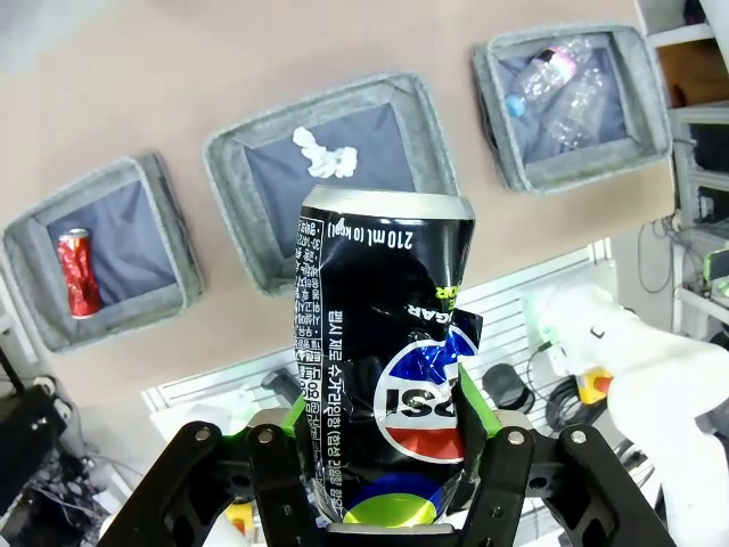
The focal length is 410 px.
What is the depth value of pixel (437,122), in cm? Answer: 47.5 cm
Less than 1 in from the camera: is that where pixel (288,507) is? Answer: No
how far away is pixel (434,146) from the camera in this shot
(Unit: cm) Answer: 51.1 cm
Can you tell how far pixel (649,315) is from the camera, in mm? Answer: 1774 mm
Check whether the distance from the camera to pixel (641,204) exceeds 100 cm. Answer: No
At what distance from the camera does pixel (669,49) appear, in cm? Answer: 128.8 cm
